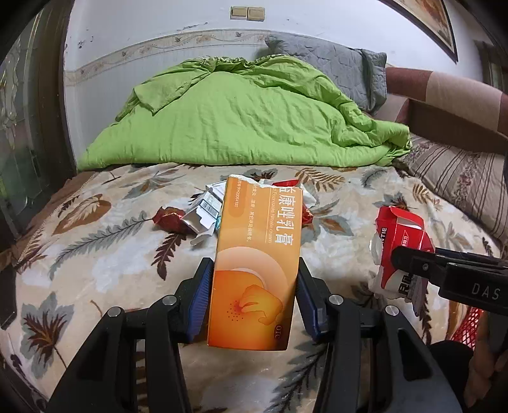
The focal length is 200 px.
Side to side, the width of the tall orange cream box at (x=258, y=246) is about 4.5 cm.
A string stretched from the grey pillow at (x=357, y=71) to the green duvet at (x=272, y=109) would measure 60.1 cm.
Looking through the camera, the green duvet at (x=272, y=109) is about 61.8 cm away.
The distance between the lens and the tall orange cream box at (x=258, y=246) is 10.5 cm.
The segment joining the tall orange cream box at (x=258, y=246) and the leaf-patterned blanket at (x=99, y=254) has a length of 27.8 cm.
